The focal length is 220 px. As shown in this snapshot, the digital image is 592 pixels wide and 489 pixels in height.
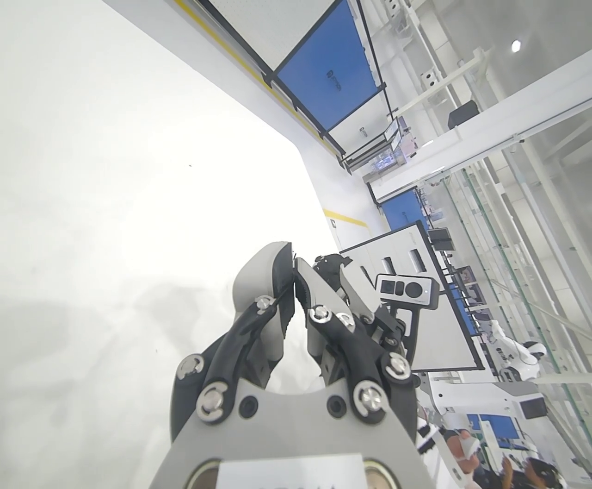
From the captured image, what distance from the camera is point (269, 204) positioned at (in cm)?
42.1

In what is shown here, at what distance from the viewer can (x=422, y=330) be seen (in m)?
0.897

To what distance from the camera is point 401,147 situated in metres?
3.170

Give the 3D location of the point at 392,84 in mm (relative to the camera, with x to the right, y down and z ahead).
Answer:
(1777, -3091, 3667)

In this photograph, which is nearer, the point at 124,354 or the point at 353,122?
the point at 124,354

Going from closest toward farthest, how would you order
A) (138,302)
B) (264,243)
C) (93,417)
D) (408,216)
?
(93,417) < (138,302) < (264,243) < (408,216)

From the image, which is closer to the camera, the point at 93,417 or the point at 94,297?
the point at 93,417

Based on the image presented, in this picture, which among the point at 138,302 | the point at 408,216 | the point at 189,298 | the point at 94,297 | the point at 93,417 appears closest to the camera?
the point at 93,417

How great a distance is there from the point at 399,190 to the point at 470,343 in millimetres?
2941

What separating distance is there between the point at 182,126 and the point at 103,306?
0.269m

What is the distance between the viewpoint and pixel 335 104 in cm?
256.0

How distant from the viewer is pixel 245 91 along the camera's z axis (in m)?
1.694

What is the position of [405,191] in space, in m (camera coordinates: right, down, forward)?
(1.778, -1.052, 3.281)

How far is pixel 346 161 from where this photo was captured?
3.447m

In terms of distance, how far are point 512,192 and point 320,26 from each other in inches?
146.56

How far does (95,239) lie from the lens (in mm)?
182

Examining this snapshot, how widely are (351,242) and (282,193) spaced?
2.088m

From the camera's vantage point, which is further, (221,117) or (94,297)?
(221,117)

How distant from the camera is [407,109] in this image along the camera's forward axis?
11.316ft

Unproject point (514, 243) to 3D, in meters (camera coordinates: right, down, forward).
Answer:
(3.581, -0.257, 3.306)

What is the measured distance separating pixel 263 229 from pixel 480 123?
3504 mm

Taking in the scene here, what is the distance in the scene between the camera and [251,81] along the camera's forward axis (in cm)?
183.2

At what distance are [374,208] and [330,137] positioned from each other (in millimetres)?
1444
